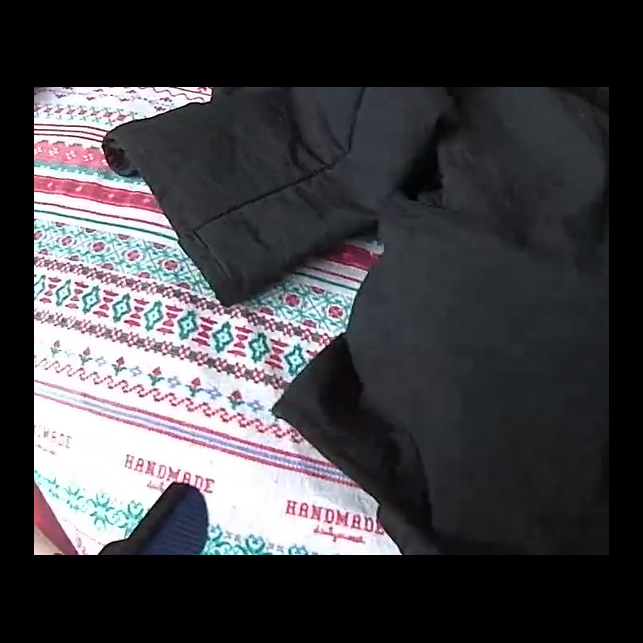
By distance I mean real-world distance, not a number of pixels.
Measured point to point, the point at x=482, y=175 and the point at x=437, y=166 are 1 inch apart.
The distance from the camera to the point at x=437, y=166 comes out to 9 inches.
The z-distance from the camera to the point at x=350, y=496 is 8 inches.
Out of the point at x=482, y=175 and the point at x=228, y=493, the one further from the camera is the point at x=482, y=175.
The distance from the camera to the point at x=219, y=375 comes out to 9 inches.
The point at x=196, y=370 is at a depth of 9 inches.
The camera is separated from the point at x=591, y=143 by 10 inches.
